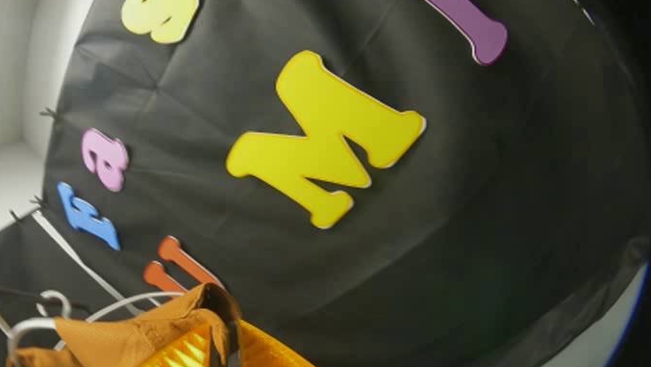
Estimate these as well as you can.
Tell me how far into the scene the surface at (x=463, y=232) sits, measured from the camera.
1: 2.613 metres
2: 0.668 metres
3: 1.322 metres
Answer:
2
Tell me how far into the scene the surface at (x=261, y=295) sits, measured from the camera.
1: 1.304 metres
2: 0.885 metres
Answer:
2
Tell me how far into the scene the surface at (x=140, y=144) sits, measured from the camera.
1: 0.752 metres
2: 0.316 metres
3: 0.487 metres
Answer:
1
Tell me how far into the scene the surface at (x=72, y=222) sits, measured from the camera.
1: 2.045 metres
2: 0.974 metres
Answer:
2
Tell me how far into the scene the surface at (x=468, y=254) sits, measured from the camera.
1: 0.689 metres
2: 1.242 metres
Answer:
1
Tell me how far into the scene the surface at (x=47, y=166) sits, measured from the camera.
1: 4.231 metres
2: 0.873 metres
3: 1.478 metres
4: 2.500 metres
Answer:
2
Compute the depth of the surface at (x=386, y=336) in camera coordinates.
1: 1.266 metres
2: 2.800 metres
3: 1.882 metres
4: 0.851 metres
Answer:
4
